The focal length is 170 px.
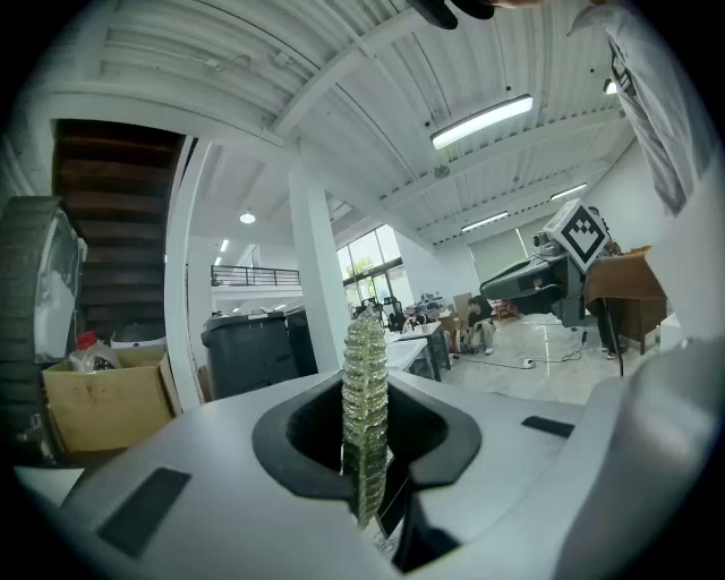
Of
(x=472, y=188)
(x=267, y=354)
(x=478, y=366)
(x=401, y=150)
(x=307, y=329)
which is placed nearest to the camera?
(x=267, y=354)

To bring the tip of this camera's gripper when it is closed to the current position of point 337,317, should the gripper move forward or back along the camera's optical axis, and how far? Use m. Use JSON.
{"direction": "forward", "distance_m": 1.055}

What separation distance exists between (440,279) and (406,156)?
430.9 centimetres

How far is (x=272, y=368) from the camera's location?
3.303 feet

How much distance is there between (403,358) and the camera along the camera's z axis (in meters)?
1.276

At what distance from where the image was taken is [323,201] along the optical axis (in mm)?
1422

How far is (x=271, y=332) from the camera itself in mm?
1093

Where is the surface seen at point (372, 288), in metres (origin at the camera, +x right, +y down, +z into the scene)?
(0.384, 0.056, 5.533)

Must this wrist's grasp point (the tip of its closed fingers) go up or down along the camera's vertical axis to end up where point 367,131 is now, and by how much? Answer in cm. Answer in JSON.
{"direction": "up", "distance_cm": 172.8}

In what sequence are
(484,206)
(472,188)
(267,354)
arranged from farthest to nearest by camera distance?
1. (484,206)
2. (472,188)
3. (267,354)

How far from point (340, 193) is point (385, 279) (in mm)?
3786

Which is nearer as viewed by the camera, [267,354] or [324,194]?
[267,354]

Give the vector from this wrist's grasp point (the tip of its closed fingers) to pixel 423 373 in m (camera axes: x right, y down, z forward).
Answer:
(0.880, 1.176, 2.090)

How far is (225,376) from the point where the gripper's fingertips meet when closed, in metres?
1.143

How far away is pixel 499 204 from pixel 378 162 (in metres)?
3.312

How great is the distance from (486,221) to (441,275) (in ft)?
7.427

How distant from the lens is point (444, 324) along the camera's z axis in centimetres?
311.5

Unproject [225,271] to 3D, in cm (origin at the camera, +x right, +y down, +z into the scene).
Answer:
(-464.7, -52.9, 506.1)

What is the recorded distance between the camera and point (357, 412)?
71 millimetres

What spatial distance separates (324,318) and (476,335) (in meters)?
3.072

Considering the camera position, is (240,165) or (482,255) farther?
(482,255)

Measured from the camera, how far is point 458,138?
1.243m

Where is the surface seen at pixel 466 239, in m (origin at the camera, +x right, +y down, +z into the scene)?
(3.461, -1.540, 5.000)

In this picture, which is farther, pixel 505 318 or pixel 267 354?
pixel 505 318

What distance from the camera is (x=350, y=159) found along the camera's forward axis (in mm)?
1833

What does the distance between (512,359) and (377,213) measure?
10.333 feet

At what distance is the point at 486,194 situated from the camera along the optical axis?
120.17 inches
